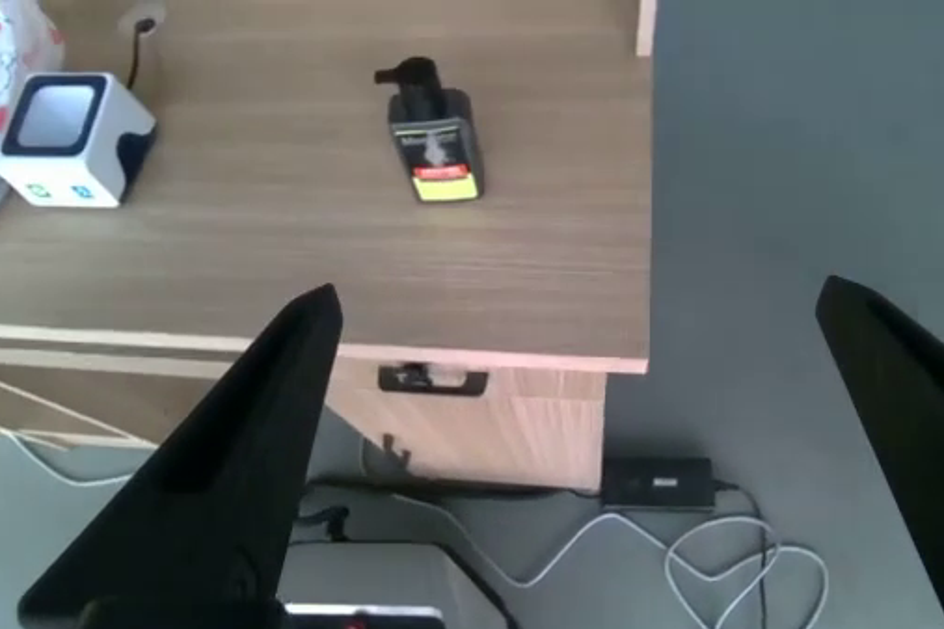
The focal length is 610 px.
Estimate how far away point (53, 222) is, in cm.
58.2
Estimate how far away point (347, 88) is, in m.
0.63
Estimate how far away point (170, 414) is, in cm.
115.5
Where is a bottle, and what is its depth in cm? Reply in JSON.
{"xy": [432, 131], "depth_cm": 47.0}
